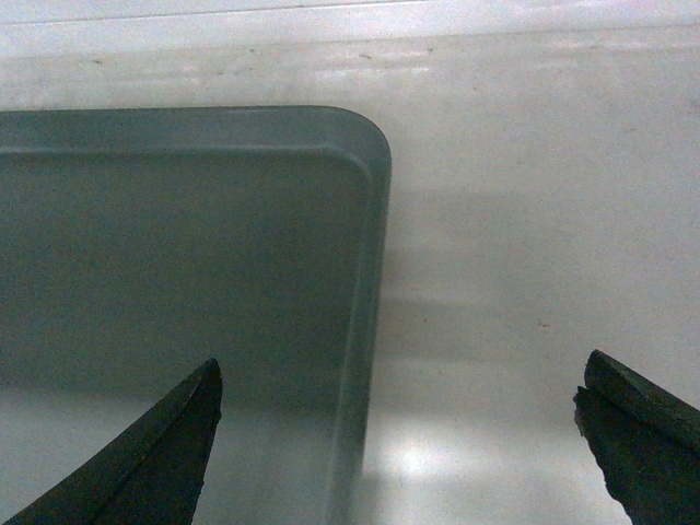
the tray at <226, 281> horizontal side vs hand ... Left
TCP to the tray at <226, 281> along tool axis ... 59 mm
